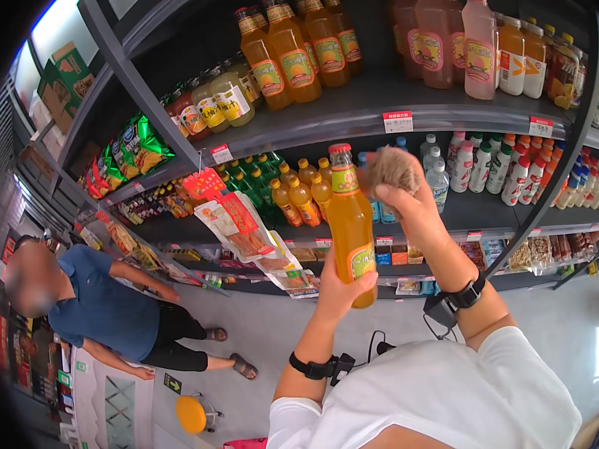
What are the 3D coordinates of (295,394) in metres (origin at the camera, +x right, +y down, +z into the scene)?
(-0.017, 0.311, 0.339)

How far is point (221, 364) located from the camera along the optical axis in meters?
1.239

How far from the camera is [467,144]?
48.8 cm

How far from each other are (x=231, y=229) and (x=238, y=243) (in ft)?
0.173

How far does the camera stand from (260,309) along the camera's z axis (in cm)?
157.3

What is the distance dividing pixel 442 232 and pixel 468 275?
8.5 cm

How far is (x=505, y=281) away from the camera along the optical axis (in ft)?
2.315

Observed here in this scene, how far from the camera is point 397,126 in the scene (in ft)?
1.132

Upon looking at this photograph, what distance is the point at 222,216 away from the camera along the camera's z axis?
24.38 inches

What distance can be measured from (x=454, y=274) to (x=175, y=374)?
7.106ft

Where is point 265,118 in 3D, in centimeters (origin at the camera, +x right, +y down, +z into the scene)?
(-8.3, -24.7, 49.5)

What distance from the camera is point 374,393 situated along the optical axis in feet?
0.794

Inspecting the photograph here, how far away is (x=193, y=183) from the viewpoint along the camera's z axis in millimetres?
521

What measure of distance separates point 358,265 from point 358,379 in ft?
0.636

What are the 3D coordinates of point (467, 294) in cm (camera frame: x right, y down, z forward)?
(24.3, 10.2, 25.7)

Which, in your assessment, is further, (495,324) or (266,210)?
(266,210)

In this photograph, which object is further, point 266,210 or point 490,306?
point 266,210

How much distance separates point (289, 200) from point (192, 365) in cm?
118.8

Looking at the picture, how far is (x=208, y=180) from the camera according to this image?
523mm

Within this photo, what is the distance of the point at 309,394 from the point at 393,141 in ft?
2.345
